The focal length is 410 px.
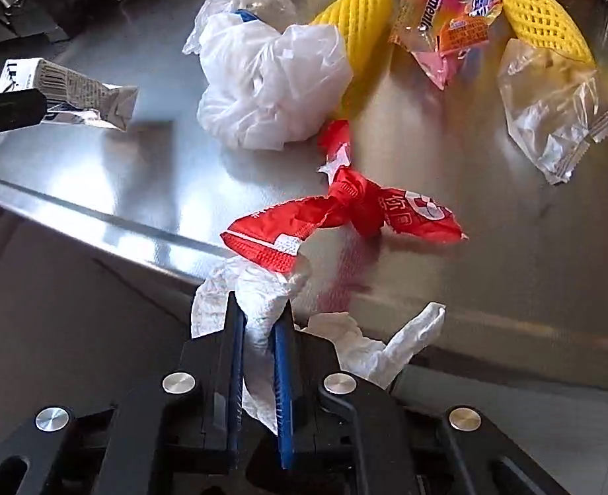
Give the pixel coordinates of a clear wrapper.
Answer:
(552, 109)

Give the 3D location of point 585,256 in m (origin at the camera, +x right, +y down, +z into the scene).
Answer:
(0.135, 0.008, 0.160)

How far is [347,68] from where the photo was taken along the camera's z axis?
181 millimetres

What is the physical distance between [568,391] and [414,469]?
13.2cm

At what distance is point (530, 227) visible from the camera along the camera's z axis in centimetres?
17.2

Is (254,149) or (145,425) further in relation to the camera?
(254,149)

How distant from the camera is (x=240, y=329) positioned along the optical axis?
0.340 ft

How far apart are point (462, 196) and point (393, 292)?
60mm

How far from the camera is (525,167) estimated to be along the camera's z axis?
0.612 feet

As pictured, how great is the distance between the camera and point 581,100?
6.32 inches

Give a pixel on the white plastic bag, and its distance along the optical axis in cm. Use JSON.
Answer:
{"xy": [274, 83], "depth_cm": 17.5}

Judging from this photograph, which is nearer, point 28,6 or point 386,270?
point 386,270

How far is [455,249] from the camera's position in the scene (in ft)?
0.578

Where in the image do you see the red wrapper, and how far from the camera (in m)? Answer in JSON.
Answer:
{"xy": [347, 215], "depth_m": 0.152}

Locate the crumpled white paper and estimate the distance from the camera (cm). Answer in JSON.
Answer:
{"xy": [254, 301], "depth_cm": 11.0}

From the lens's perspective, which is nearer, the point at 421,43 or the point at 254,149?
the point at 421,43

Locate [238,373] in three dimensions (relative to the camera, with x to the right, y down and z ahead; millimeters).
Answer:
(-14, 28, 87)

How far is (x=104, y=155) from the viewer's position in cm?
24.7

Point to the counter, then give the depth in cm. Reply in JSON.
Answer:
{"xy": [585, 248], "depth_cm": 16.2}

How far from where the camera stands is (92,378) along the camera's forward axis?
50.6 cm

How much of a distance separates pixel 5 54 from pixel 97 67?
0.251m

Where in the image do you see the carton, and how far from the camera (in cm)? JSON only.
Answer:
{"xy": [82, 92], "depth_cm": 18.5}

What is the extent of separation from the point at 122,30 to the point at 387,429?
1.349 ft
